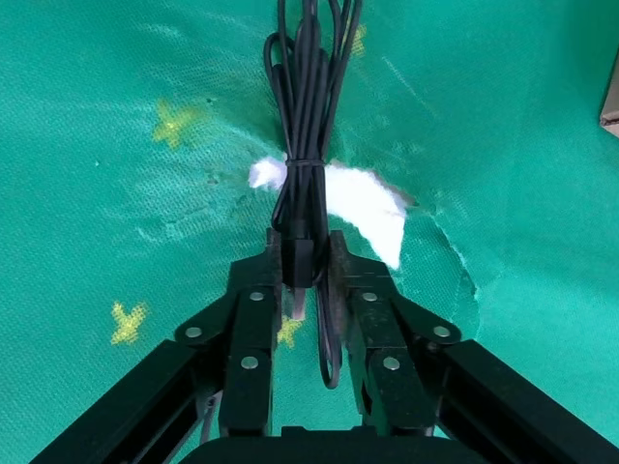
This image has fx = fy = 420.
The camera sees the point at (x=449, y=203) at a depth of 0.184 m.
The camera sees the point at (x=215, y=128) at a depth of 0.147 m.
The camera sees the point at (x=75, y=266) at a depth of 0.135 m.
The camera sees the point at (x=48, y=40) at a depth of 0.128 m.
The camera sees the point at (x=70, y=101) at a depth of 0.131 m.
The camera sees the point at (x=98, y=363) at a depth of 0.139 m.
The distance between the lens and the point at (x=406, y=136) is 0.175 m.
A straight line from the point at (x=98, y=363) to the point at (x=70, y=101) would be 0.089 m long.
